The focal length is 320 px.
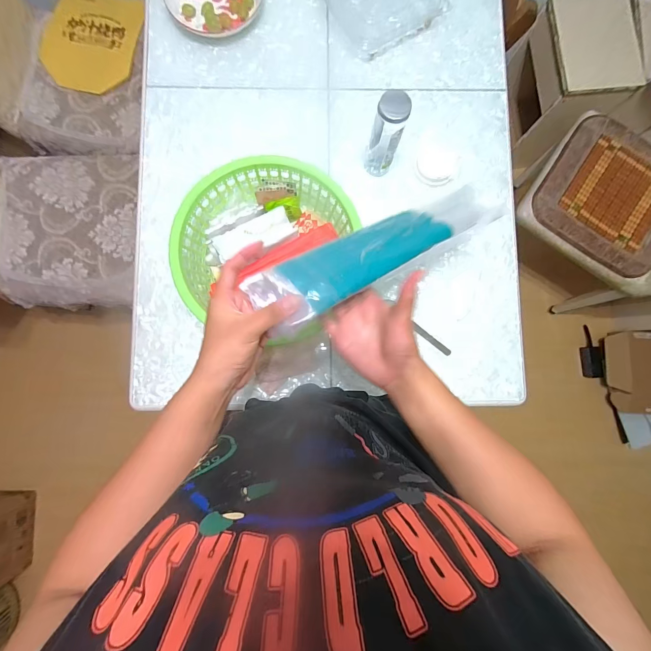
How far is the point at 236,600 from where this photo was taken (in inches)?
6.73

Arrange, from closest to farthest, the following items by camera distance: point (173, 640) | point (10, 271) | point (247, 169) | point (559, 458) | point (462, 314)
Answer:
point (173, 640) < point (247, 169) < point (462, 314) < point (10, 271) < point (559, 458)

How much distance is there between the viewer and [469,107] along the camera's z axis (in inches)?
27.30

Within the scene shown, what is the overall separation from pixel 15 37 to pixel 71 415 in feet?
5.920

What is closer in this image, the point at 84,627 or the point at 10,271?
the point at 84,627

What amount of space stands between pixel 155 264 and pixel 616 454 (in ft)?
6.477

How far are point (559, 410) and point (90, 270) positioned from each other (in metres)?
2.057

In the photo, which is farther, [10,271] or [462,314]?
[10,271]

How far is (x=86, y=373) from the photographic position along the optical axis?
6.372 feet

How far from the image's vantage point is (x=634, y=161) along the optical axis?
38.52 inches

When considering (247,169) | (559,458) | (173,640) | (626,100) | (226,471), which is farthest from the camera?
(559,458)

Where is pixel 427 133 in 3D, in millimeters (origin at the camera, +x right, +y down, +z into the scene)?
(215, -407, 686)

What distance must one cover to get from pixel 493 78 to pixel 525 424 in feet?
5.604

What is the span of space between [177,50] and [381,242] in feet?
2.225

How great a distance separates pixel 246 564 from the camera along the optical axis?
18.6 cm

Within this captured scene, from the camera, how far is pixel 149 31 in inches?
26.80

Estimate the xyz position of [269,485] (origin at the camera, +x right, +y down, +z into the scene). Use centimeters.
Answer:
(-4.4, 12.5, 25.4)

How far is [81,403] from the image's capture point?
1961mm

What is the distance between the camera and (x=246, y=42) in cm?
68.6

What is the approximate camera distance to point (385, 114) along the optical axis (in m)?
0.519

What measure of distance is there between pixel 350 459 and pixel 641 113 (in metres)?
1.658

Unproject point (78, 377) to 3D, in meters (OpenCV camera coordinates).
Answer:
(-1.467, 0.311, 1.926)

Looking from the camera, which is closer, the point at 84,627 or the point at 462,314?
the point at 84,627
